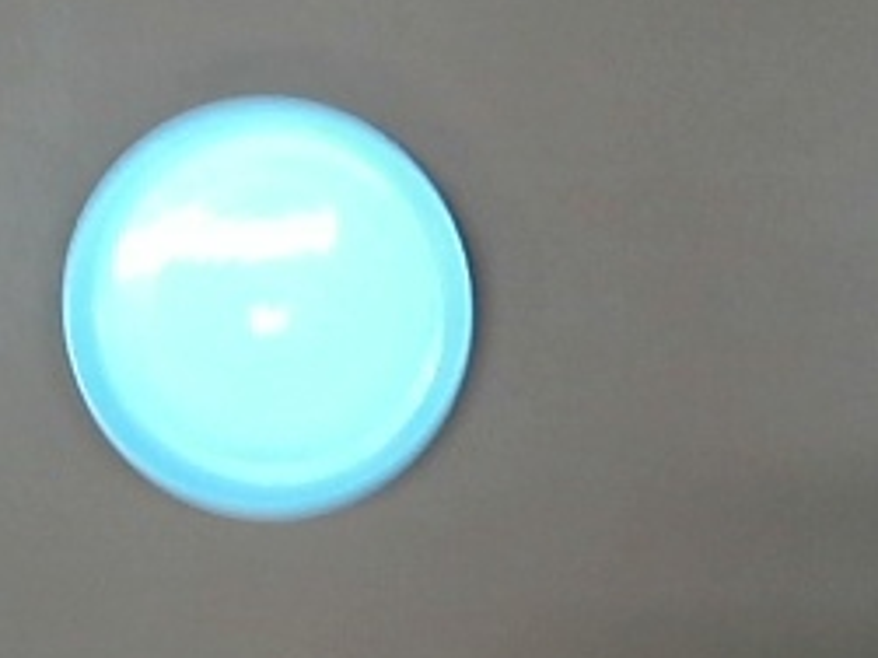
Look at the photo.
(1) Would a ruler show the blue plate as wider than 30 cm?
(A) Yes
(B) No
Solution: B
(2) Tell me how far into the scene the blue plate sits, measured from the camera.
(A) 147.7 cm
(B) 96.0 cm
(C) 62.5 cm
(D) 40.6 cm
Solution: C
